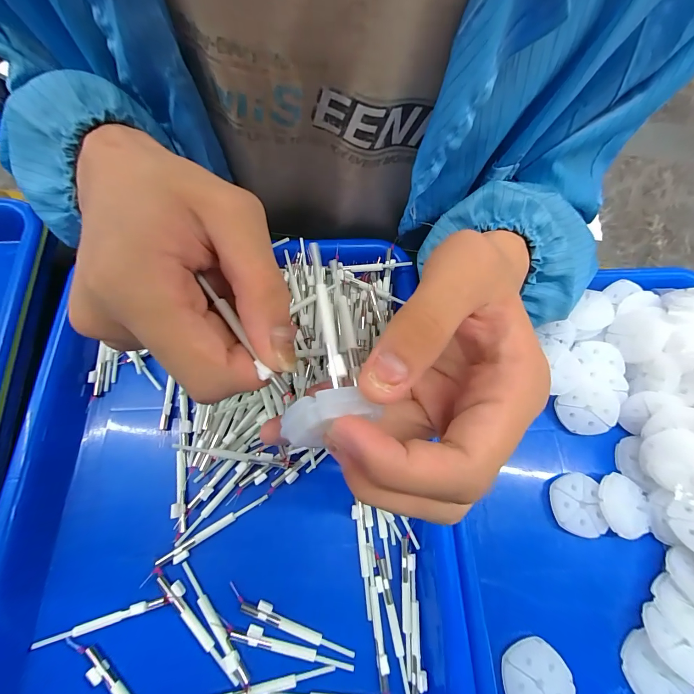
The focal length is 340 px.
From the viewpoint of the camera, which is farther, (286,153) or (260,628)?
(286,153)

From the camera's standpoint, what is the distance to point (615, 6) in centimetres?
15.0

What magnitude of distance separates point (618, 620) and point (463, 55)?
0.327 m

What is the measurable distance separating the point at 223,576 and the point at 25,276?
237mm

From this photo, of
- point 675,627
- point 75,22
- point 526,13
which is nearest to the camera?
point 526,13

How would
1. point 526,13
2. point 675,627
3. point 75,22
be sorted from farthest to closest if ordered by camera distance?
point 675,627 → point 75,22 → point 526,13

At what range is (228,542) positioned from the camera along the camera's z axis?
0.202 metres

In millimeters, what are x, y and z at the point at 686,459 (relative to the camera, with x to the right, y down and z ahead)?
(214, 71, 212)

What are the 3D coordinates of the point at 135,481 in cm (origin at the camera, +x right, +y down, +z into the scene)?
(-13.6, 8.6, 21.6)

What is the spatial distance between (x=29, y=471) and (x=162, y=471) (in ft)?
0.222

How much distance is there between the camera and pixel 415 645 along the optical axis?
0.619 ft

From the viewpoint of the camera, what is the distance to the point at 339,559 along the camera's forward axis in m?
0.204

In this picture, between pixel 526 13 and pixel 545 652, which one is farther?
pixel 545 652

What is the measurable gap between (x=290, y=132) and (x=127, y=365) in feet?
0.623

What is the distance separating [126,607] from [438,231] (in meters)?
0.281

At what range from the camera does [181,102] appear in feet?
0.613

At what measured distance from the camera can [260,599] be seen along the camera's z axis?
19.2 centimetres

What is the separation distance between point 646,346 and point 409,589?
23.2 cm

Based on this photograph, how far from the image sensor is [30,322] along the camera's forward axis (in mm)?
227

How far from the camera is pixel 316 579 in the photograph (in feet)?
0.653

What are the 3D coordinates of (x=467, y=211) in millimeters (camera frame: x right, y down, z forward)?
(70, -79, 196)

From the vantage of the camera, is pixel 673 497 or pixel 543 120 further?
pixel 673 497

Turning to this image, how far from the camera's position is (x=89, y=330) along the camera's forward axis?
0.117 m
